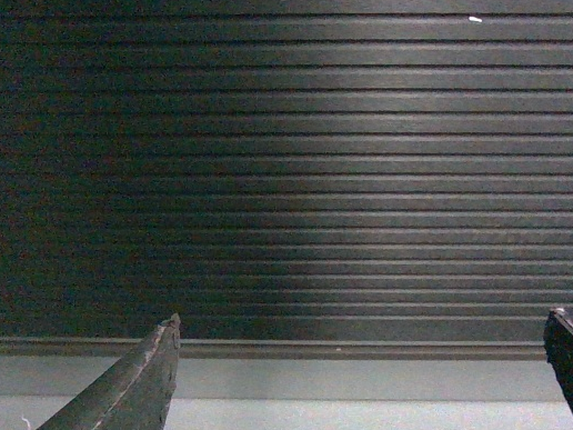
Q1. Has the point at (338, 256) got more than 39 inches of space between it and the camera?
a) Yes
b) No
A1. b

Q2. What is the depth value of the point at (478, 196)?
a) 19.3 inches
b) 30.4 inches
A2. a

Q3. Which one is closer up, the point at (462, 336) or the point at (335, 175)?
a) the point at (335, 175)
b) the point at (462, 336)
A3. a

Q4. Is the point at (319, 326) at less than 40 inches from the camera?
a) Yes
b) No
A4. a

Q5. What's the range from the camera to the point at (107, 235)?
a) 12.3 inches
b) 21.5 inches
A5. b

Q6. Depth estimate for the point at (58, 335), please.
a) 44.2 inches
b) 24.8 inches
A6. b

